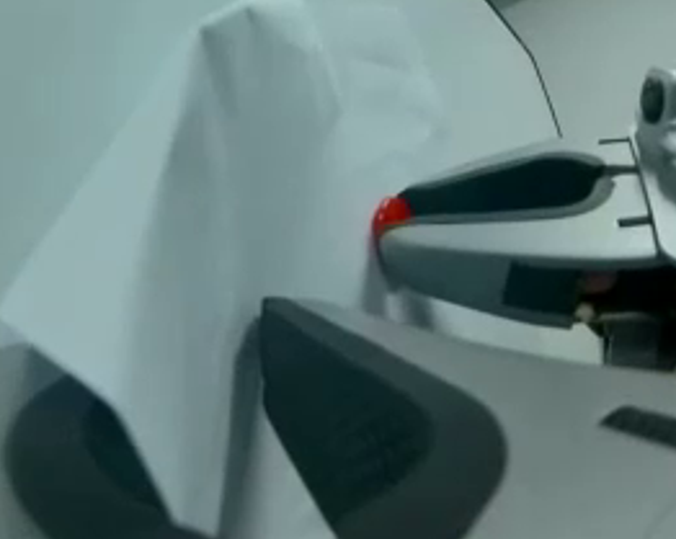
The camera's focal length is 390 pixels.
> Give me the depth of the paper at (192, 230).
About 4.6 inches from the camera.
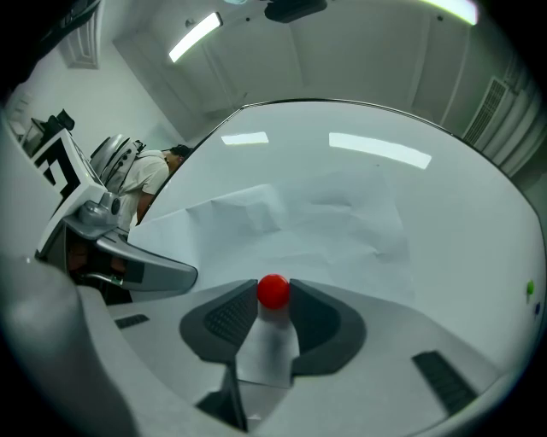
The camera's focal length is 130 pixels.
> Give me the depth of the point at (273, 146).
About 8.1 inches from the camera.
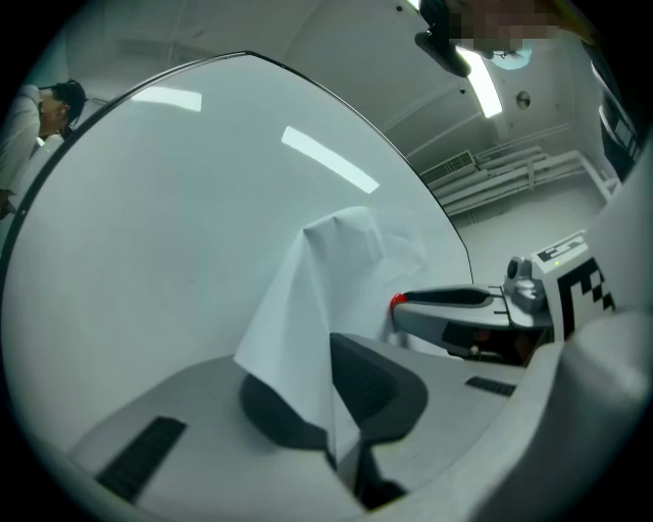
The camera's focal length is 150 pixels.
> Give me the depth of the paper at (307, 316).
About 4.3 inches from the camera.
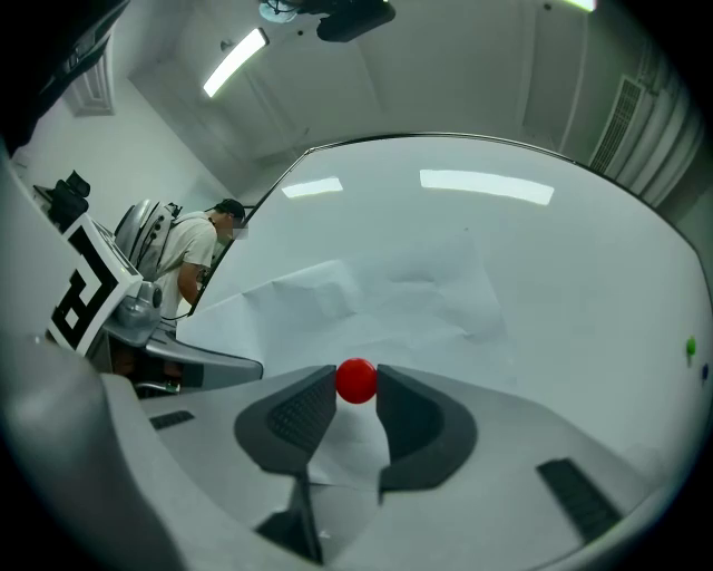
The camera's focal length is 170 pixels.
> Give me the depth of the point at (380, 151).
About 10.6 inches from the camera.
